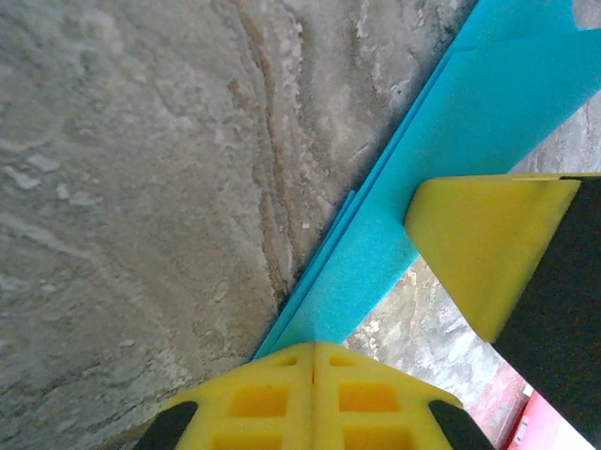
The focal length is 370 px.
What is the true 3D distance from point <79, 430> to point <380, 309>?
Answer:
0.079 meters.
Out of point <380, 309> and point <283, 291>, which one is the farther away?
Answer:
Point <380, 309>.
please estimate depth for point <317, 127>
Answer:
0.071 meters.
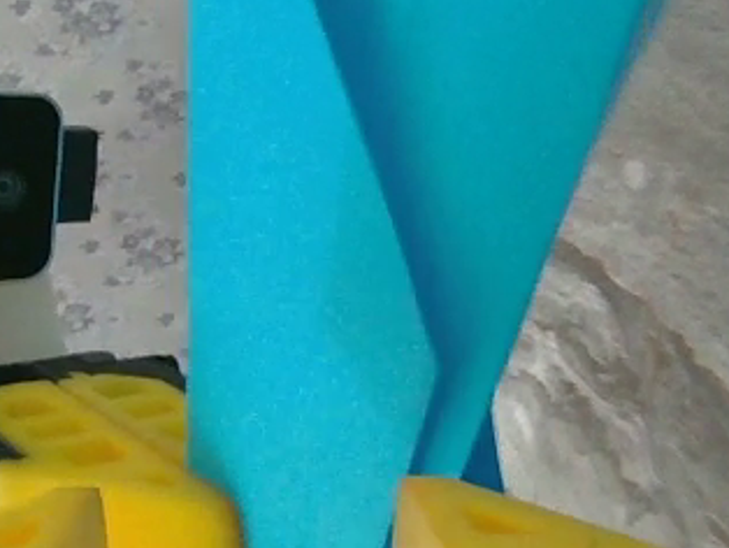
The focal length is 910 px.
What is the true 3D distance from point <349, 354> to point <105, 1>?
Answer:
0.565 meters.
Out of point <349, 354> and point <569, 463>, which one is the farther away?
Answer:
Point <569, 463>.
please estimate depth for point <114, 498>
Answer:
0.129 meters.
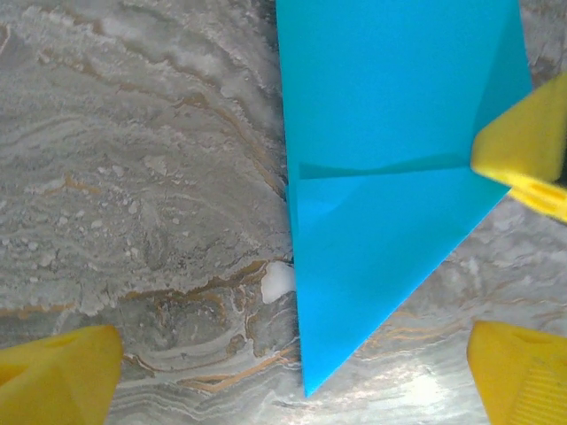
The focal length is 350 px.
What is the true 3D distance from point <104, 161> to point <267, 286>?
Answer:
0.088 meters.
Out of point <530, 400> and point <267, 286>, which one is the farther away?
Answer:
Point <267, 286>.
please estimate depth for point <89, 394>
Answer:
0.081 meters.
